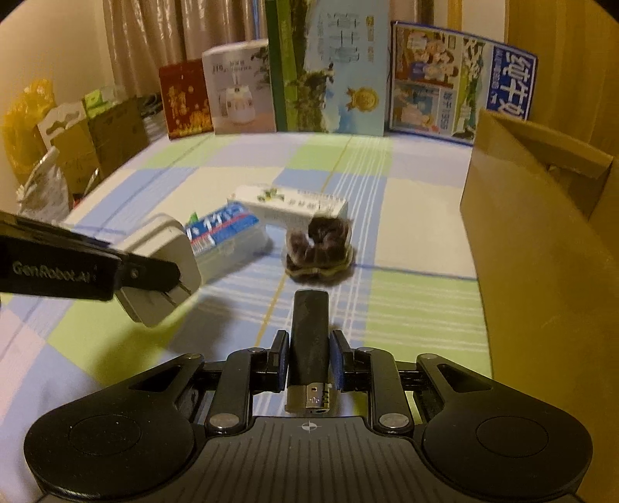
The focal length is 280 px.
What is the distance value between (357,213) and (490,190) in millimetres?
148

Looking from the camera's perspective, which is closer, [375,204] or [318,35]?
[375,204]

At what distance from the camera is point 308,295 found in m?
0.165

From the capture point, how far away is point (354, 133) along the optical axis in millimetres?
487

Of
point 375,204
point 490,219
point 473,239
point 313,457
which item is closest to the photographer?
point 313,457

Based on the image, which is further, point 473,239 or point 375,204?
point 375,204

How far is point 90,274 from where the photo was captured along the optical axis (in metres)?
0.084

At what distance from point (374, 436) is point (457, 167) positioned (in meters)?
0.453

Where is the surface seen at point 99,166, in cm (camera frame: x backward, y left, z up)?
(-87.3, 82.3, 39.8)

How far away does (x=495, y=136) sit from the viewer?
0.191 meters

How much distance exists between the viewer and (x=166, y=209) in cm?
34.8

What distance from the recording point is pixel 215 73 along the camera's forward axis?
0.434 meters

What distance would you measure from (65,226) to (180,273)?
375 mm

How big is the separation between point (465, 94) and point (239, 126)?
17.15 inches

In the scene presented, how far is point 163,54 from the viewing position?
1115 millimetres

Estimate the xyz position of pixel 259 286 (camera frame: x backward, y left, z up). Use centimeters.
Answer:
(-24.8, 4.2, -1.7)

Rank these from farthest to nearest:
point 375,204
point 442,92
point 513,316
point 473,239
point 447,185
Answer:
point 442,92 > point 447,185 > point 375,204 > point 473,239 > point 513,316

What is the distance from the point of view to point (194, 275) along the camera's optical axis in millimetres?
187

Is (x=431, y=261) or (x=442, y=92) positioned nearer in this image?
(x=431, y=261)

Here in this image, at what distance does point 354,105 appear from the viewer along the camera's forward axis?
45.0cm

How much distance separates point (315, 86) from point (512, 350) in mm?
482

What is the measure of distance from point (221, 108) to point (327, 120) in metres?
0.208

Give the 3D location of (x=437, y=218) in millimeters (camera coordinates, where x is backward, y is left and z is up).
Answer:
(-304, -147, 55)
